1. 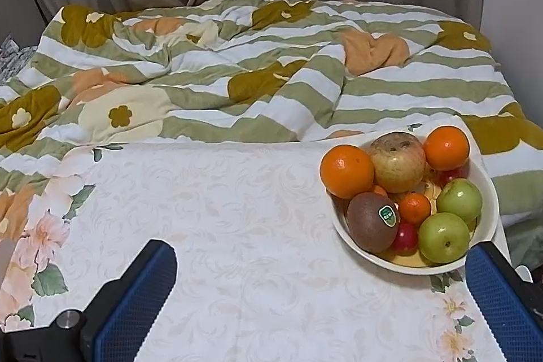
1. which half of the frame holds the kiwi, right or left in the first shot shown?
right
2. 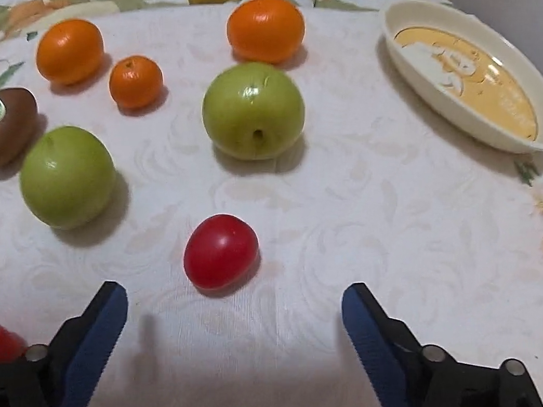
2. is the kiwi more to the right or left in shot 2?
left
